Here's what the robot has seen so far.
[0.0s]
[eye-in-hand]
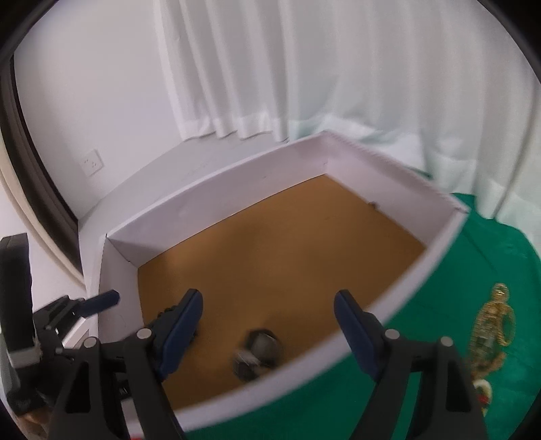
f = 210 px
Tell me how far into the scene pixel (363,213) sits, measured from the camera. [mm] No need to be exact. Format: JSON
{"value_mm": 343}

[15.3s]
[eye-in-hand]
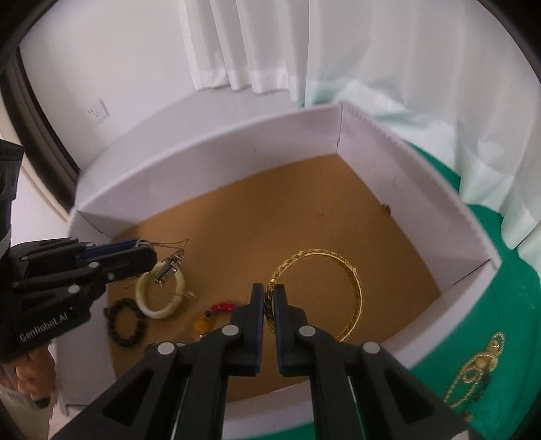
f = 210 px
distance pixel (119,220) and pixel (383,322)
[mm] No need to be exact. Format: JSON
{"value_mm": 400}

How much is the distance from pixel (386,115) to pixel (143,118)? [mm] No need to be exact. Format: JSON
{"value_mm": 844}

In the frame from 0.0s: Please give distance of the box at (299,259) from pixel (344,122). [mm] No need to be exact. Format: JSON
{"value_mm": 408}

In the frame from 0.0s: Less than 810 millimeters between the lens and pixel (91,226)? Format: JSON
{"value": true}

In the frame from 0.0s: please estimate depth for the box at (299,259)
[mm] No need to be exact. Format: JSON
{"value_mm": 301}

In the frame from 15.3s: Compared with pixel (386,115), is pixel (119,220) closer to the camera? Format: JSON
{"value": true}

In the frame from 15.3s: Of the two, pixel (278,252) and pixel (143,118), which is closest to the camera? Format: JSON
{"value": "pixel (278,252)"}

